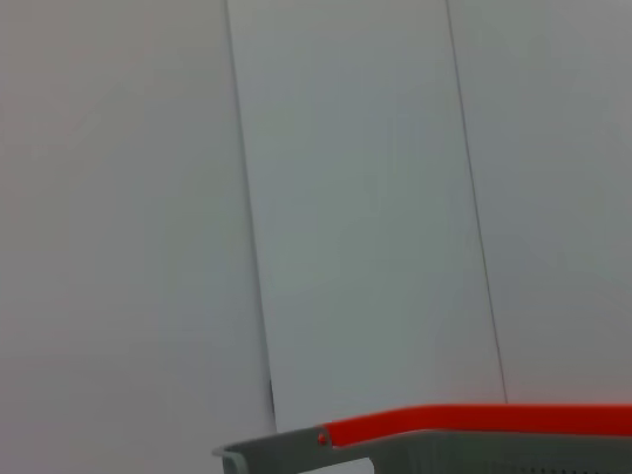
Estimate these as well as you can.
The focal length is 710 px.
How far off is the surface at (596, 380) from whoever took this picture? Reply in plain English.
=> Along the camera's viewing axis, the surface at (596, 380) is 58.7 cm out.
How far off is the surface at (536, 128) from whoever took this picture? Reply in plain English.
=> Along the camera's viewing axis, the surface at (536, 128) is 62.5 cm out.
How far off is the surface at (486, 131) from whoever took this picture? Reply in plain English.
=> Along the camera's viewing axis, the surface at (486, 131) is 67.1 cm out.
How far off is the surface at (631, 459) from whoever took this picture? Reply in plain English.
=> Along the camera's viewing axis, the surface at (631, 459) is 54.4 cm out.
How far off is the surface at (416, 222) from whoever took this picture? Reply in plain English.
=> Along the camera's viewing axis, the surface at (416, 222) is 75.0 cm out.
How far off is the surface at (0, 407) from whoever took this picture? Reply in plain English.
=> Along the camera's viewing axis, the surface at (0, 407) is 79.7 cm out.
